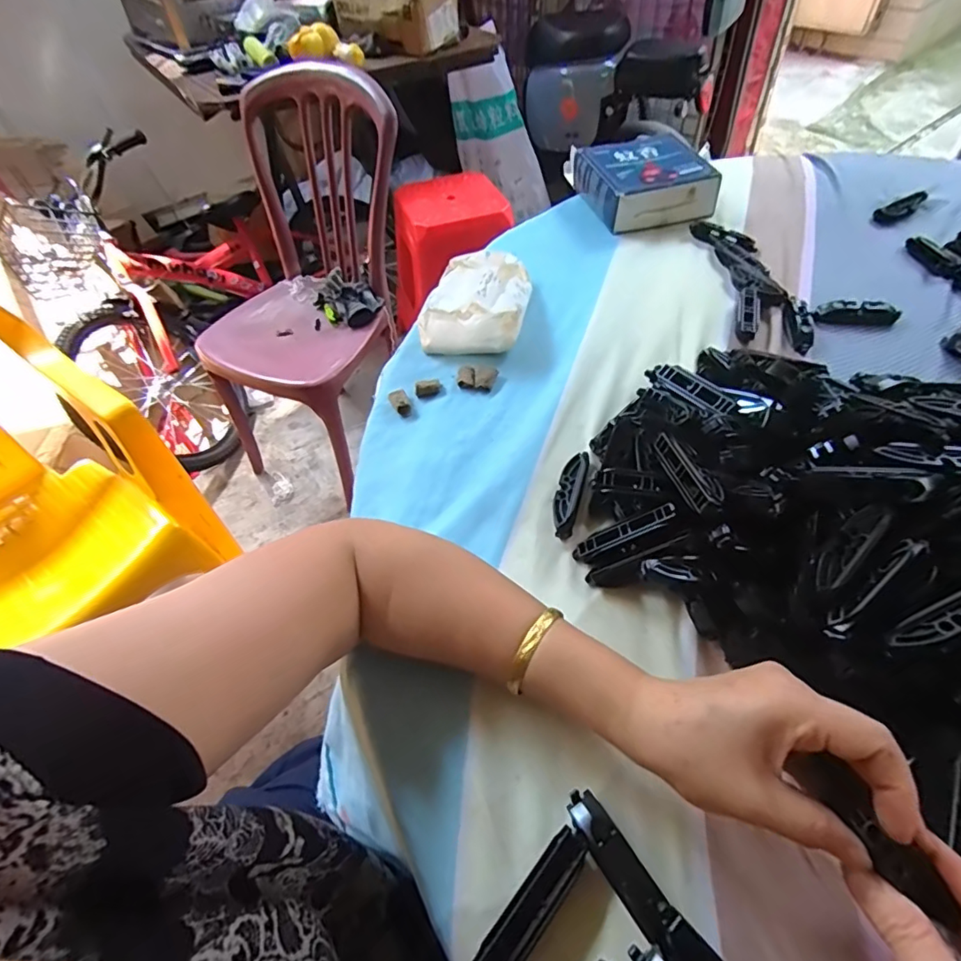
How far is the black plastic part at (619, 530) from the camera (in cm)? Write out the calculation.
Edges: (573, 554), (677, 511)
Actual span ≈ 8.0 cm
Span in the image = √((677 − 573)² + (554 − 511)²) = 113 px
Focal length ≈ 520 px
Distance from the camera = focal length × actual span / span in the image = 520 × 8.0 / 113 = 36.8 cm
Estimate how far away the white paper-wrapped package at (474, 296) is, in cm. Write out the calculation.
Edges: (424, 301), (529, 301)
Actual span ≈ 11.2 cm
Span in the image = 529 − 424 = 105 px
Distance from the camera = focal length × actual span / span in the image = 520 × 11.2 / 105 = 55.5 cm
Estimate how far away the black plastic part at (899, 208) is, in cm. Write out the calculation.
Edges: (872, 221), (928, 194)
Actual span ≈ 7.7 cm
Span in the image = √((928 − 872)² + (221 − 194)²) = 62 px
Distance from the camera = focal length × actual span / span in the image = 520 × 7.7 / 62 = 64.6 cm
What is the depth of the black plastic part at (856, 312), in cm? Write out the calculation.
Edges: (811, 312), (900, 316)
Actual span ≈ 9.1 cm
Span in the image = √((900 − 811)² + (316 − 312)²) = 89 px
Distance from the camera = focal length × actual span / span in the image = 520 × 9.1 / 89 = 53.2 cm
